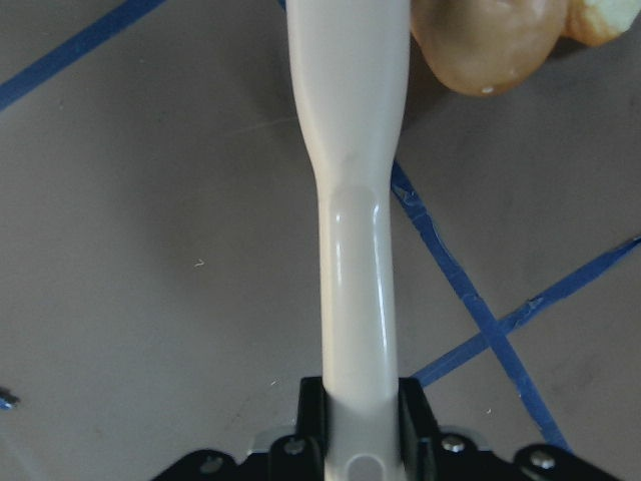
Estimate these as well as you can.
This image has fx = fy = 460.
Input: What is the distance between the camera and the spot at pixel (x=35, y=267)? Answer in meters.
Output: Estimated at 0.227 m.
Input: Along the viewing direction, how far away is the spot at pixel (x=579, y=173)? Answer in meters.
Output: It's roughly 0.236 m from the lens.
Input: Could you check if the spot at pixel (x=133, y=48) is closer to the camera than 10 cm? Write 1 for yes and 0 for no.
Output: 0
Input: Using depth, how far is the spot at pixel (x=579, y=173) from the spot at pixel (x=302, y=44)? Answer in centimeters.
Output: They're about 16.5 cm apart.
